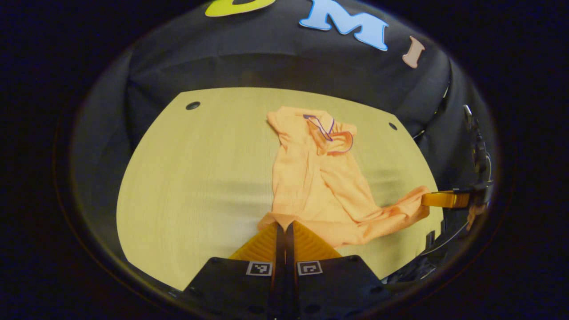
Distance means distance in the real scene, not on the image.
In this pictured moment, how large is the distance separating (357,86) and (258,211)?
0.751 m

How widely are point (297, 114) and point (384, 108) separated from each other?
632mm

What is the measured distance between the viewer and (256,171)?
1.039ft

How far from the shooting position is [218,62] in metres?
0.421

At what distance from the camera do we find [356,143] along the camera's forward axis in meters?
0.426

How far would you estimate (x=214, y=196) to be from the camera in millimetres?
265

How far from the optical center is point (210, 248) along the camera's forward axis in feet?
0.645

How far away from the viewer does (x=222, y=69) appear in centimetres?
45.6

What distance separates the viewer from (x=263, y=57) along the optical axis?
431 millimetres

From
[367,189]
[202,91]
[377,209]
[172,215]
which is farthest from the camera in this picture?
[202,91]

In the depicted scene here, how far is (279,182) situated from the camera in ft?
0.977

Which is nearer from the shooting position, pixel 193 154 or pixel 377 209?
pixel 377 209

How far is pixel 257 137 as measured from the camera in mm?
382

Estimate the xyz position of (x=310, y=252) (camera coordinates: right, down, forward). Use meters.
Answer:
(0.019, 0.076, 0.086)

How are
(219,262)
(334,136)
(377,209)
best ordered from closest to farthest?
(219,262) → (377,209) → (334,136)

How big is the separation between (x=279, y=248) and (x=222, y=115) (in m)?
0.466

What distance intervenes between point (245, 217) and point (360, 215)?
0.249 metres

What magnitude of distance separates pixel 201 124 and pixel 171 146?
128mm

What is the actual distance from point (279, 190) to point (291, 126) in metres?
0.224

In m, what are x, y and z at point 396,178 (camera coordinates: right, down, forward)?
(0.371, 0.058, 0.361)

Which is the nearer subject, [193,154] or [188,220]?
[188,220]

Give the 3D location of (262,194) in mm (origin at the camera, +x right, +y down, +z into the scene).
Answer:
(-45, 73, 285)
